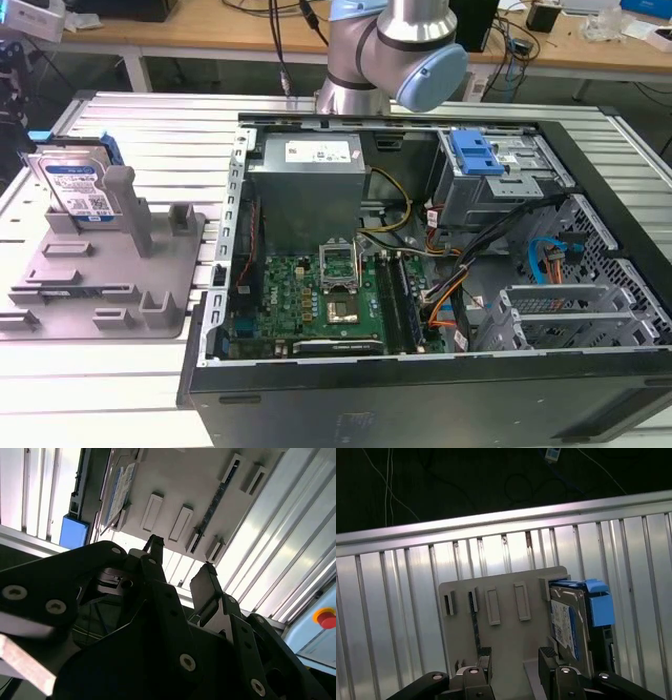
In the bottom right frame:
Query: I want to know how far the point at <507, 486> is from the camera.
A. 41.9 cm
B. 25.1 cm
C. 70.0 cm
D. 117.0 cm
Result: D
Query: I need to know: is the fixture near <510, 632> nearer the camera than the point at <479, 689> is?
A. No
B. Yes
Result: A
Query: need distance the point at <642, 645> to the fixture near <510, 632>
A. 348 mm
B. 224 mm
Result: B
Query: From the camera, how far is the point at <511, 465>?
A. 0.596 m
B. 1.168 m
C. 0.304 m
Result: B
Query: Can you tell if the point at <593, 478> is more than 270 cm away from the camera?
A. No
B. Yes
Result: A
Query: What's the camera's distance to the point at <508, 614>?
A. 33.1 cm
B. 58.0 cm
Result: A
